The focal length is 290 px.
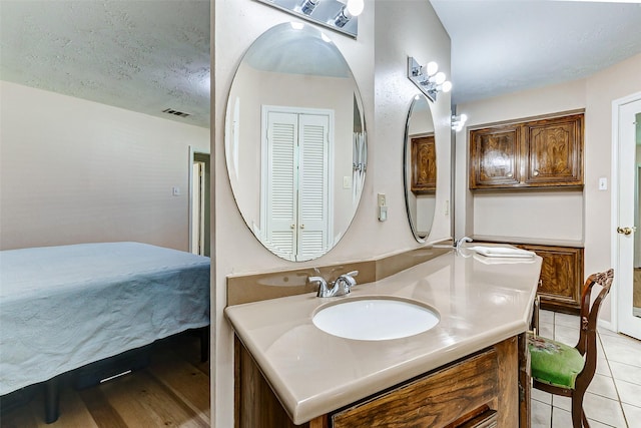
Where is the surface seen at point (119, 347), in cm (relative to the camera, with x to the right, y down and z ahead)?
(-107, 71, 152)

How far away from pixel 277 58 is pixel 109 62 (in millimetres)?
2086

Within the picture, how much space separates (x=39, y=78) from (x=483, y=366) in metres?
3.84

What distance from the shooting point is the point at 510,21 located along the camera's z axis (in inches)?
80.6

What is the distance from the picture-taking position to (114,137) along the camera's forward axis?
3307 millimetres

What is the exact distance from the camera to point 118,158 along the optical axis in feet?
10.9

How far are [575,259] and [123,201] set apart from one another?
503 centimetres

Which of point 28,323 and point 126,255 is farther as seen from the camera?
point 126,255

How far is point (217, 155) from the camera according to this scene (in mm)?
936

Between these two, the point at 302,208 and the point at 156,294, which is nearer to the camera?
the point at 302,208

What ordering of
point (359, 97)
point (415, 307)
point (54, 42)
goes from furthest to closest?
1. point (54, 42)
2. point (359, 97)
3. point (415, 307)

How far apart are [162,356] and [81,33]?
2.35 meters

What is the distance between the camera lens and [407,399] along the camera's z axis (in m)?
0.61

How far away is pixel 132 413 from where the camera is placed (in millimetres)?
1563

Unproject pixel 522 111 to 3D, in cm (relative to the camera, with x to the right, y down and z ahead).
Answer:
(232, -118, 329)

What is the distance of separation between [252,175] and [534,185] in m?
3.44

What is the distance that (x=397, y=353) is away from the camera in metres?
0.62

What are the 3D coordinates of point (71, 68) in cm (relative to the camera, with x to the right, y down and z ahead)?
(-210, -122, 241)

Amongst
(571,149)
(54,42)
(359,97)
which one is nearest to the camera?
(359,97)

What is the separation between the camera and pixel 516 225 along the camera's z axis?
3.57 meters

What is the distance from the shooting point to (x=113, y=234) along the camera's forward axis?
3320 millimetres

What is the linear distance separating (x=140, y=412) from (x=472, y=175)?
12.8ft
